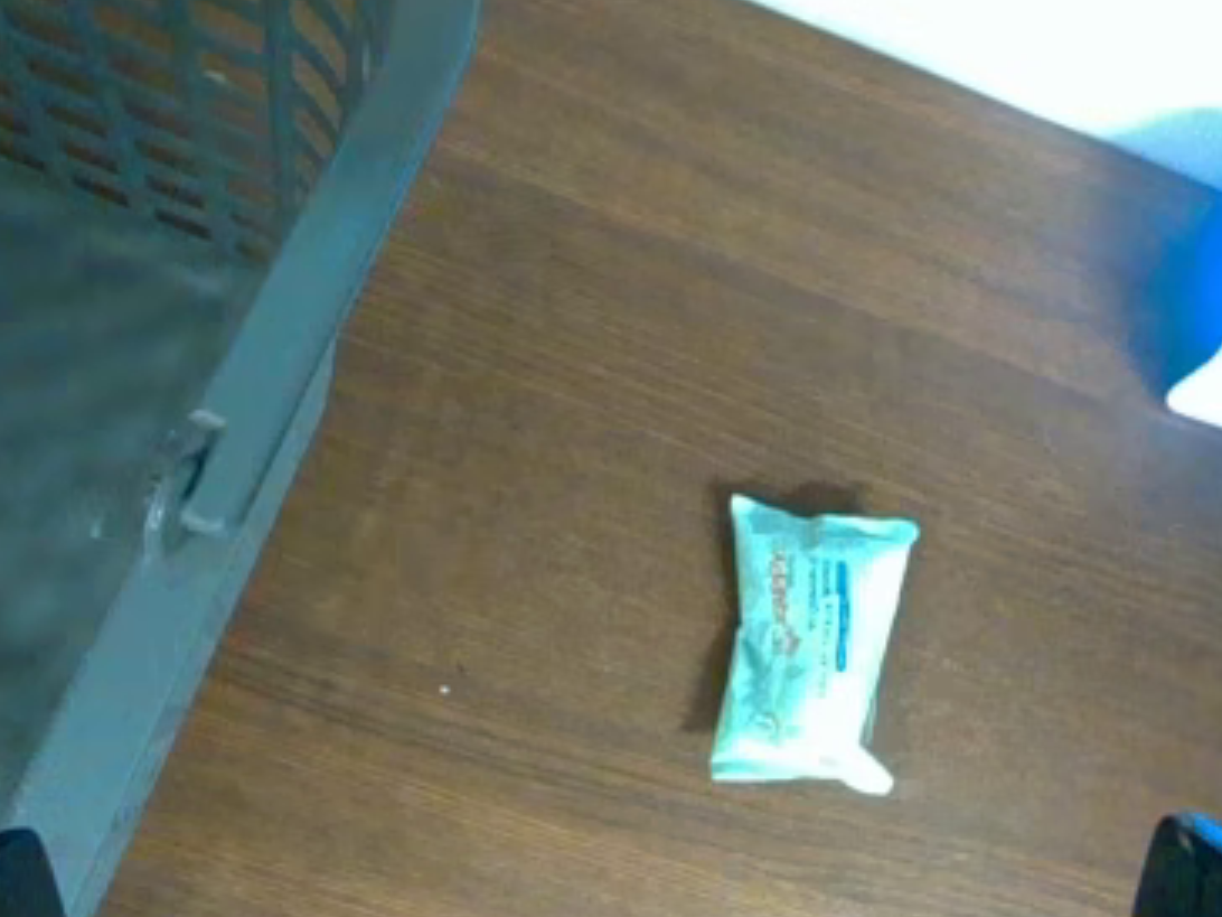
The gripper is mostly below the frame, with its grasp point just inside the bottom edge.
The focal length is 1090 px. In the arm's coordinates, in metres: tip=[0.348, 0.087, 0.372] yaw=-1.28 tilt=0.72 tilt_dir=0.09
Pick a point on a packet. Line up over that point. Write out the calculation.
Packet: pixel (824, 562)
Spot straight below the gripper: (441, 798)
Error right in the picture ≈ 0.164 m
Error up in the picture ≈ 0.104 m
Picture right, in the arm's axes = (cos(yaw), sin(yaw)) = (cos(-1.28), sin(-1.28)) = (0.287, -0.958)
Picture up, in the arm's axes = (-sin(yaw), cos(yaw)) = (0.958, 0.287)
Move = error right * picture right + error up * picture up = 0.164 * (0.287, -0.958) + 0.104 * (0.958, 0.287) = (0.147, -0.127) m
Goal = tip + move = (0.348, 0.087) + (0.147, -0.127) = (0.495, -0.040) m
Distance to move = sqrt(0.147^2 + (-0.127)^2) = 0.194 m
Lined up before moving (within 0.02 m)? 0.194 >= 0.02, so no
